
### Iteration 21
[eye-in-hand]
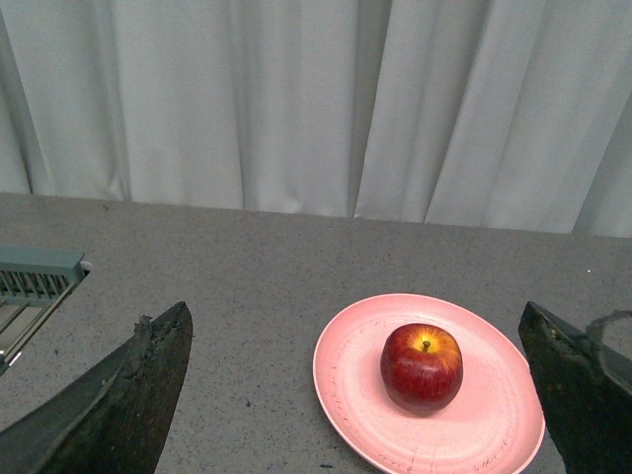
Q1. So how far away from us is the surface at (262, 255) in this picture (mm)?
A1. 606

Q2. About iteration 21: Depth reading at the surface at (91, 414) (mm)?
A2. 63

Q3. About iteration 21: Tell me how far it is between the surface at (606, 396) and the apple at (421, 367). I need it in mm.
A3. 292


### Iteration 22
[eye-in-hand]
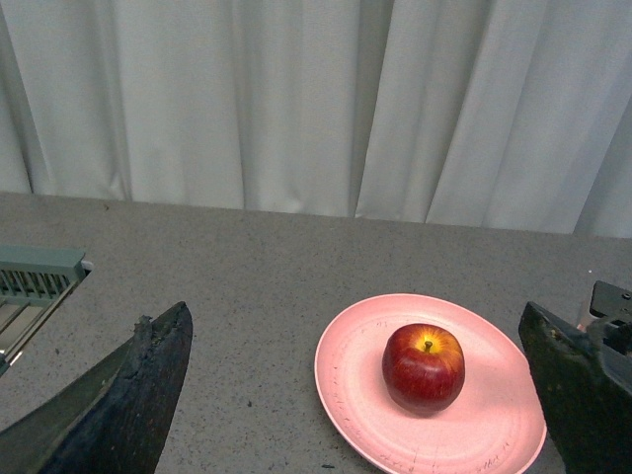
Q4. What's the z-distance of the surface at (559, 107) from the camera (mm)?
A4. 589

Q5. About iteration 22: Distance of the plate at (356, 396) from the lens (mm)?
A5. 396

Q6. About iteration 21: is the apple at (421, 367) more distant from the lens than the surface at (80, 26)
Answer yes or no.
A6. no

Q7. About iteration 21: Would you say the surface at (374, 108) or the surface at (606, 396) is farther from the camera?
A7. surface at (374, 108)

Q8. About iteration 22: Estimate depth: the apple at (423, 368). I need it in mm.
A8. 349

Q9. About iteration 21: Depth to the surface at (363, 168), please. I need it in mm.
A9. 653

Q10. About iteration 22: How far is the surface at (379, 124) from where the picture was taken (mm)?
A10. 602

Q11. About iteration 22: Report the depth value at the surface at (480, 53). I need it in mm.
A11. 540

